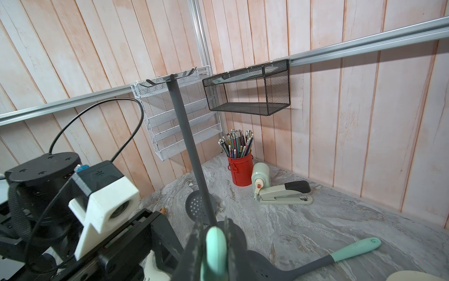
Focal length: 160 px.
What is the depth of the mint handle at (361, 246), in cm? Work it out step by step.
Physical span ≈ 10.9 cm
Edge pixels: (332, 256), (380, 240)
Apparent span = sqrt((380 - 332)^2 + (256 - 240)^2) = 51 px
Depth = focal length * physical span / apparent span = 160 * 10.9 / 51 = 34.2 cm
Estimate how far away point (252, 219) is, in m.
0.471
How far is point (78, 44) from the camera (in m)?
0.570
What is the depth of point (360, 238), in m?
0.355
